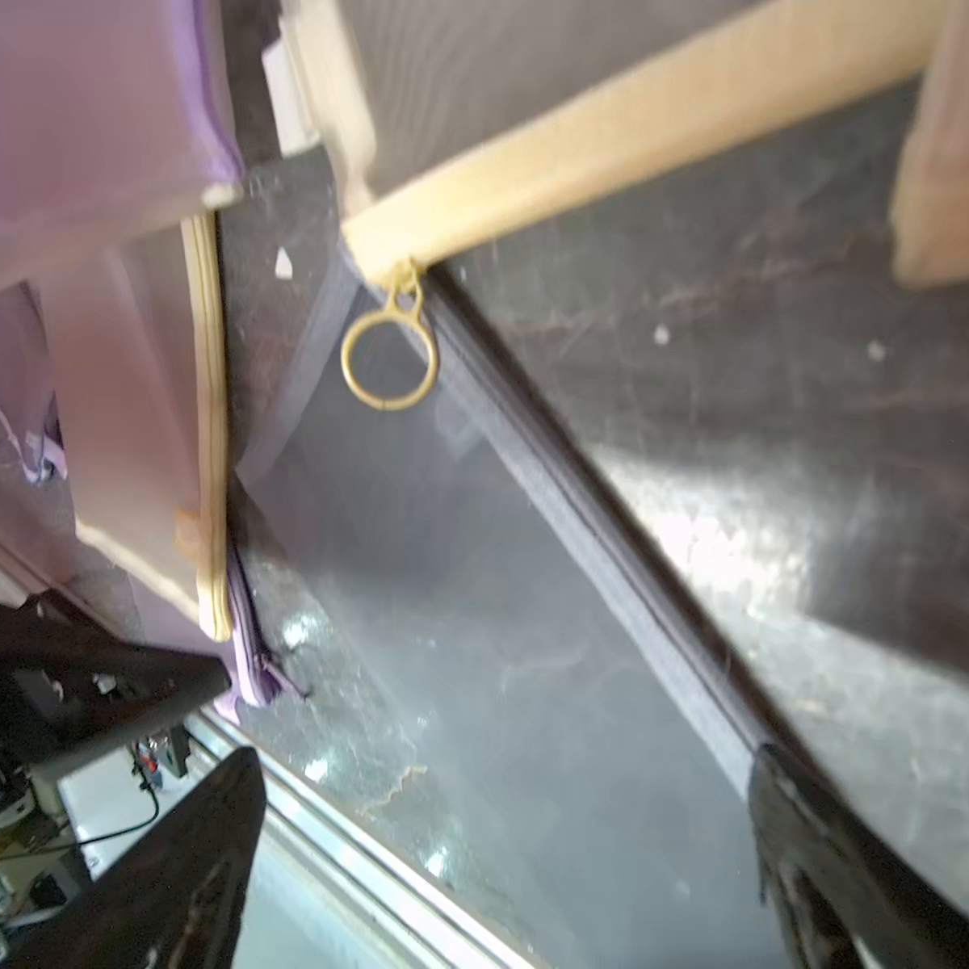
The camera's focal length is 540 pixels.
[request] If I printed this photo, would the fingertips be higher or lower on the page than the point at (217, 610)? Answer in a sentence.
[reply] In the photo, the fingertips appear lower than the point at (217, 610).
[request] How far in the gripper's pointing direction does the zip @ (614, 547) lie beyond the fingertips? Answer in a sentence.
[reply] The approach depth from the fingertips to the zip @ (614, 547) is about 5.3 centimeters.
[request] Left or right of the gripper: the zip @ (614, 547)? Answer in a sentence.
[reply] To reach the zip @ (614, 547), the hand has to go right.
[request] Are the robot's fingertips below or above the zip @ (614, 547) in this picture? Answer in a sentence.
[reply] In the picture, the robot's fingertips are below the zip @ (614, 547).
